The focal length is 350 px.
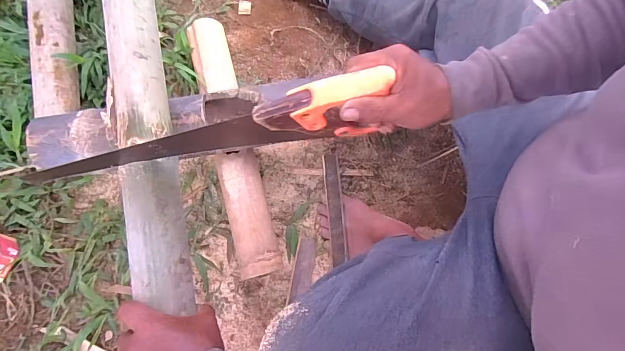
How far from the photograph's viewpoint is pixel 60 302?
0.590m

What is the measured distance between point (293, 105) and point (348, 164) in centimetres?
33.1

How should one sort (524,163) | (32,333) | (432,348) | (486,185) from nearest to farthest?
(432,348), (524,163), (486,185), (32,333)

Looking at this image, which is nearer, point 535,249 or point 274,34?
point 535,249

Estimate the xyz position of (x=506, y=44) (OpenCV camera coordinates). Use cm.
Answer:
(18.8, -12.7, 34.0)

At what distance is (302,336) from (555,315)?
158mm

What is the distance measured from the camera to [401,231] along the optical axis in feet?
1.827

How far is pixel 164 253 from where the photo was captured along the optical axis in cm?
40.8

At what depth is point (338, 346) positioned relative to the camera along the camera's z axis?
22.2 cm

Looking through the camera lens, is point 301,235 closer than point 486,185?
No

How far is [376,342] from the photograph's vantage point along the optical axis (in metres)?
0.229

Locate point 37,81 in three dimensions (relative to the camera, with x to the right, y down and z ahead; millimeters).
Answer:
(-477, -164, 607)

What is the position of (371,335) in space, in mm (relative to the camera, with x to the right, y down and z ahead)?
(39, 106, 232)

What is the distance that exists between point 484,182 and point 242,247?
0.362 meters

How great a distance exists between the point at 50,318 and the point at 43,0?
553mm

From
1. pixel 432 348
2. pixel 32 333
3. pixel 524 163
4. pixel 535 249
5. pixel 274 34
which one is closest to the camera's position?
pixel 432 348

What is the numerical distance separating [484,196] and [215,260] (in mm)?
441

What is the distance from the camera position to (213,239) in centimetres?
62.7

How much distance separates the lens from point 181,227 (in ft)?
1.429

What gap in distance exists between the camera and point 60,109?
1.975ft

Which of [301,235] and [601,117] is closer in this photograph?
[601,117]

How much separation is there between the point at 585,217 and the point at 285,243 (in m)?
0.474

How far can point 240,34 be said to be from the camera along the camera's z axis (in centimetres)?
74.1
